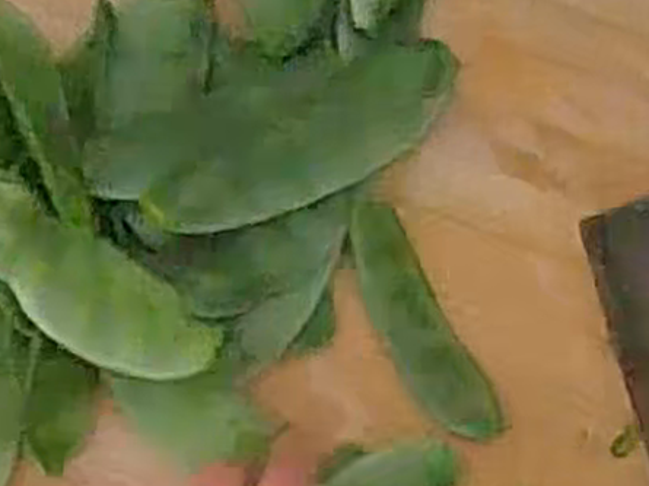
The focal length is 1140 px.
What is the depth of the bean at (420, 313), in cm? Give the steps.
Endpoints: (352, 210), (482, 441)
Actual size ≈ 9.4 cm
Size in pixels = √((482 - 352)² + (441 - 210)²) = 265 px
Distance from the camera = focal length × actual size / size in pixels = 1140 × 9.4 / 265 = 40.4 cm
